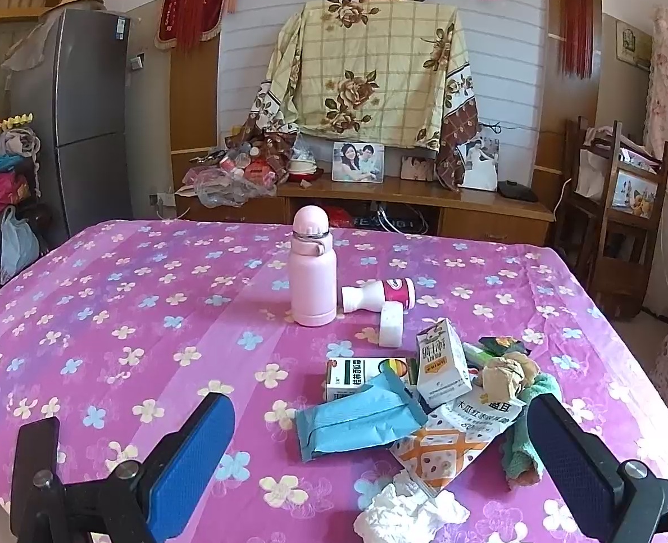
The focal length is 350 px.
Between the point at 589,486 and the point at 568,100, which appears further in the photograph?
the point at 568,100

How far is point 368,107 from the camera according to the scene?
152.6 centimetres

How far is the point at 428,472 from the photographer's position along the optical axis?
0.795ft

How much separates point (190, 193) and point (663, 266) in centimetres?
234.4

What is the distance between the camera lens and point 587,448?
61 millimetres

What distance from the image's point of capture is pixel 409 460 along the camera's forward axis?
0.882 ft

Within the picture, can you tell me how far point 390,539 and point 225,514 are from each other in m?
0.145

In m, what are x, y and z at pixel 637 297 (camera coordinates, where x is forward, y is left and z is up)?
(1.163, -1.431, -0.095)

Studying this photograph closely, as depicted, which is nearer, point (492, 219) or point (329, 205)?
point (492, 219)

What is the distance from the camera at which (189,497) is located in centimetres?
7.2

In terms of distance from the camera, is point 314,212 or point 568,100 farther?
point 568,100

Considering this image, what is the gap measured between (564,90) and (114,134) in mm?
2434

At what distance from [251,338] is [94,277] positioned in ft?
1.580

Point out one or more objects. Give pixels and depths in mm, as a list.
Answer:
- crumpled white tissue [408,530]: 201 mm
- pink bottle [313,268]: 460 mm
- milk carton [439,364]: 335 mm
- worktop [99,316]: 516 mm
- blue pouch [357,420]: 301 mm

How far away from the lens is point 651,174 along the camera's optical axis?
1.024 m

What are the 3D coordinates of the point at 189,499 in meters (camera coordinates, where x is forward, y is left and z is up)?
(0.071, 0.041, -0.059)

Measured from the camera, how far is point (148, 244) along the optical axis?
827 millimetres

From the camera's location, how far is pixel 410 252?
755 mm
